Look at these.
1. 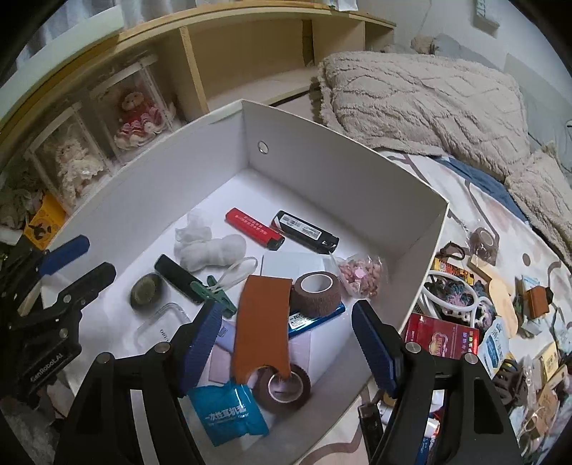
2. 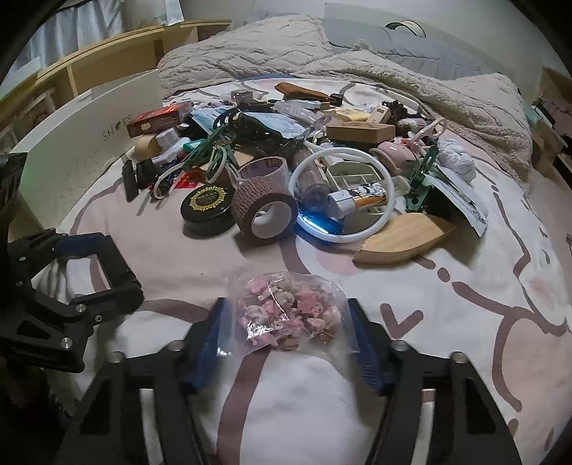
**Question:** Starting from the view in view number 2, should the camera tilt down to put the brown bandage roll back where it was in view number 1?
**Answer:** no

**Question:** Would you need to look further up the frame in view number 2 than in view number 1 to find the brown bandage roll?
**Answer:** yes

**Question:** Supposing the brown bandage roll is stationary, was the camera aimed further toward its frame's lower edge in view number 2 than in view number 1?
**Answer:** yes

